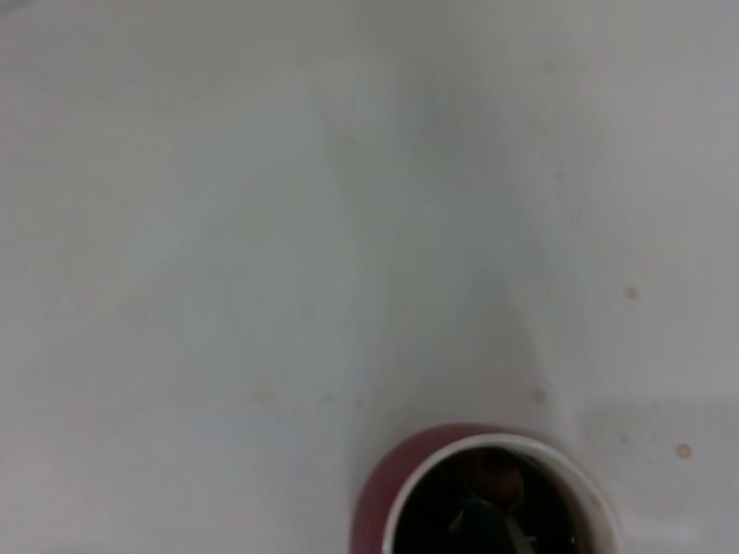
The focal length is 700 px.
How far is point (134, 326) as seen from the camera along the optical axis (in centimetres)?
31.5

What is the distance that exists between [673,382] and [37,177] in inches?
12.33

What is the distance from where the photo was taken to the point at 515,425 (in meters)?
0.320

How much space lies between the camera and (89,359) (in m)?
0.309

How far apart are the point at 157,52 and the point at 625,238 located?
0.251 metres

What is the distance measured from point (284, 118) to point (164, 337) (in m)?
0.122

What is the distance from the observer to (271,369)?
0.315 meters

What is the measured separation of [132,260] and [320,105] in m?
0.119

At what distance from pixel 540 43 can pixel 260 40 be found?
148mm

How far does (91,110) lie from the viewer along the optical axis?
341 millimetres

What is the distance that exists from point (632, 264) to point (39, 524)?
29.0 centimetres

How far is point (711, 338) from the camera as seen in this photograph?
0.340 metres

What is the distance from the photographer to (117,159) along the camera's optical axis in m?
0.335

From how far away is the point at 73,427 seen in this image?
0.301 m

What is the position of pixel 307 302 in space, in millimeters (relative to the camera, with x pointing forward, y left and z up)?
(325, 32, -11)

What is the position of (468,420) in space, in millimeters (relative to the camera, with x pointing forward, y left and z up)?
(318, -41, -65)

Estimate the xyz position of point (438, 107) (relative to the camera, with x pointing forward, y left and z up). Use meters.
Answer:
(0.359, -0.031, 0.088)

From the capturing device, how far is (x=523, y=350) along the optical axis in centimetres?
32.9
